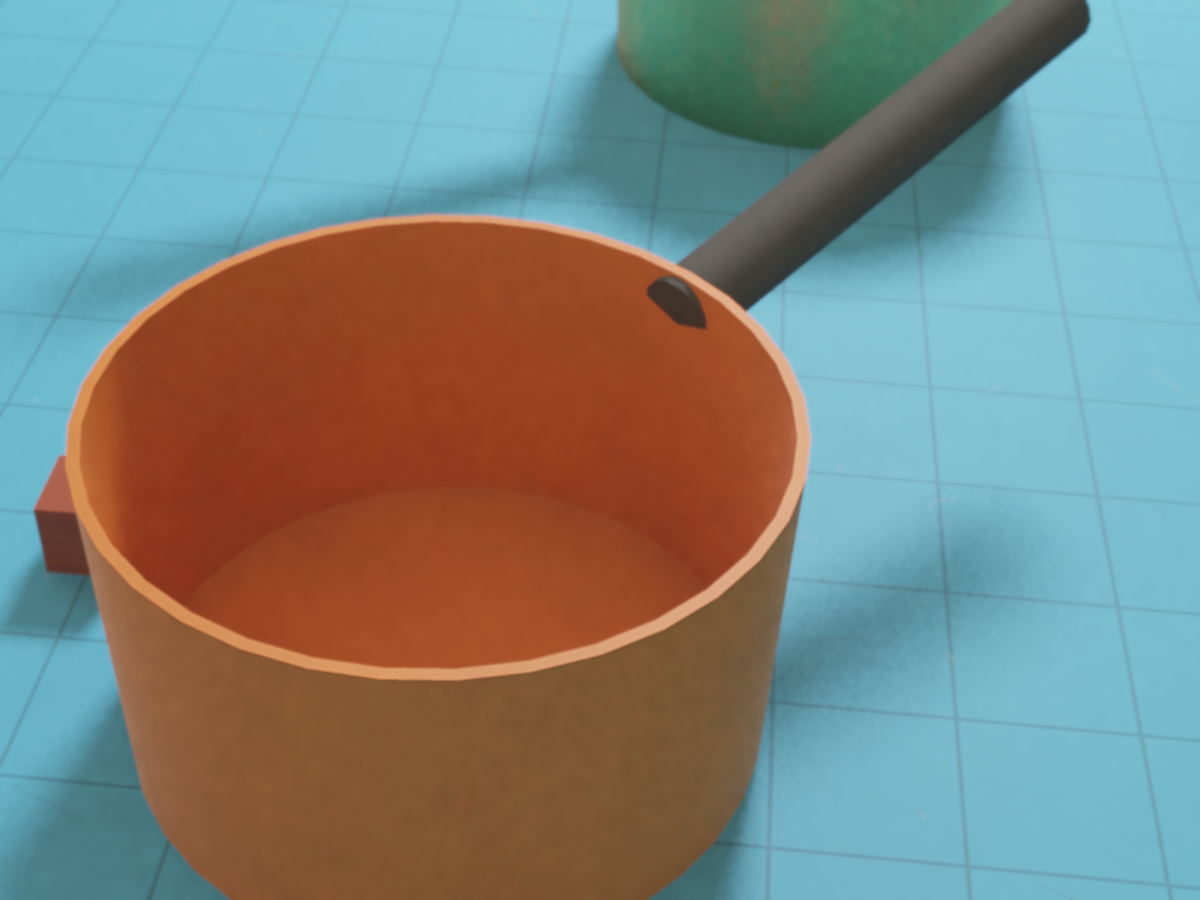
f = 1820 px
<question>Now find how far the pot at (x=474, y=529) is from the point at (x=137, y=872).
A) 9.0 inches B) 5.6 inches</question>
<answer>B)</answer>
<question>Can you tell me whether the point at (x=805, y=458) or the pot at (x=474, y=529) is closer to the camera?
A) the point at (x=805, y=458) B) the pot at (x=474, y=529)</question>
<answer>A)</answer>
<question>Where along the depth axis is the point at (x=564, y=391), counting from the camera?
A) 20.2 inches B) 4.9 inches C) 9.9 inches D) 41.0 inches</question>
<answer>A)</answer>
